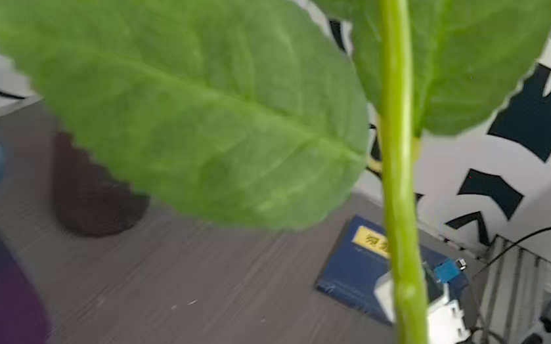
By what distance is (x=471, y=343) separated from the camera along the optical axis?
0.32 meters

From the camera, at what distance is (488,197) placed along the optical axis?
2.165 feet

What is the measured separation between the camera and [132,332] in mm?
532

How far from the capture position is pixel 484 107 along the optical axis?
0.220 ft

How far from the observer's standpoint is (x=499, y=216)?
665 mm

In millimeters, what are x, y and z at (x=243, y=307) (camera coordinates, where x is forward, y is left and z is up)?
(560, 30, -149)

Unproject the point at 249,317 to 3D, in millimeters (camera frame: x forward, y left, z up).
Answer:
(551, 24, -158)

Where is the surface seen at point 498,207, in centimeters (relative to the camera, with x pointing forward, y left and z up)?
(65.8, -36.3, -5.5)

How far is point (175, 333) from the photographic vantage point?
0.53 metres

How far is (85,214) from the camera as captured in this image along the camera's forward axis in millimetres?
590

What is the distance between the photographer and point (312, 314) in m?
0.56

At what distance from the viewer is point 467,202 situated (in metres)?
0.69
